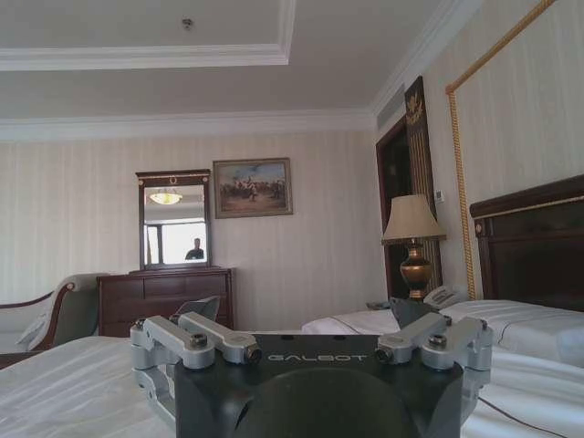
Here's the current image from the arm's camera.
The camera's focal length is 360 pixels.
Input: Does point (506, 61) fall at a range of less than 0.8 m from the camera?
(1) Yes (2) No
Output: (2)
Input: distance camera point (258, 259)
(1) 3.6 m (2) 5.7 m (3) 2.3 m (4) 9.0 m
Output: (1)
Input: I want to know how far point (41, 326) is from the camera.
(1) 11.9 m (2) 2.8 m (3) 4.5 m (4) 7.3 m
Output: (2)
Input: For this image, determine the depth of point (445, 15).
(1) 1.0 m (2) 2.3 m (3) 1.5 m (4) 0.6 m
Output: (2)
